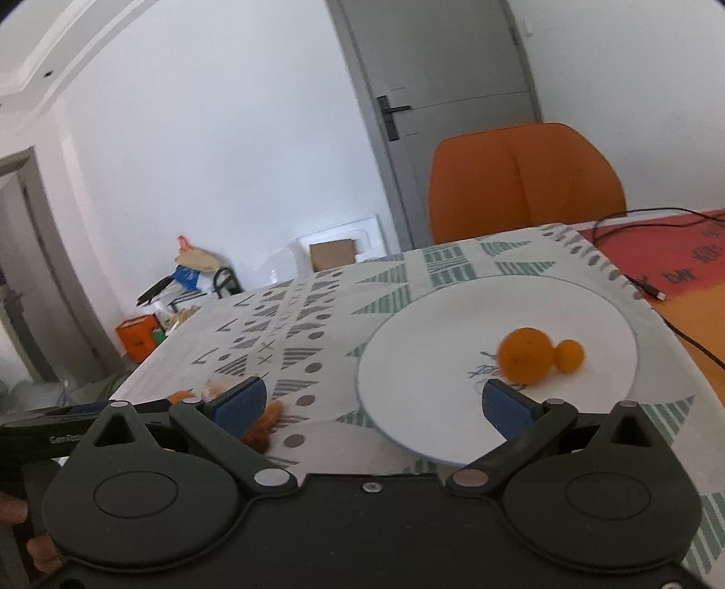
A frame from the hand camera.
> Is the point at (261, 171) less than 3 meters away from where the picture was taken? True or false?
True.
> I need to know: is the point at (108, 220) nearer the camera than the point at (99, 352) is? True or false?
True.
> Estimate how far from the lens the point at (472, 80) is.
Roughly 1.32 meters.
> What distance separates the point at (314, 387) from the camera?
Roughly 0.30 meters.
